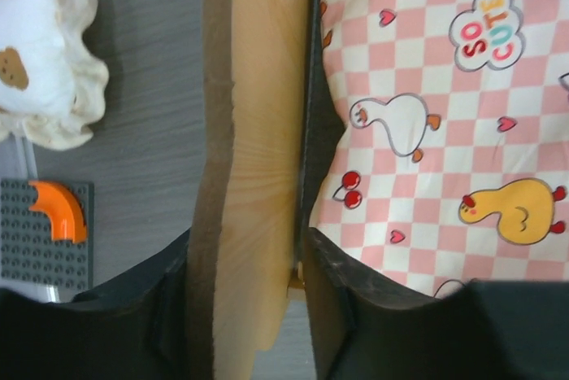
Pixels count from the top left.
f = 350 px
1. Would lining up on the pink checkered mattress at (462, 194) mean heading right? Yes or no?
Yes
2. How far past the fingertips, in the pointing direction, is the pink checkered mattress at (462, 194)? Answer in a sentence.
Projected onto the approach axis, the distance from the fingertips to the pink checkered mattress at (462, 194) comes to 1.8 inches.
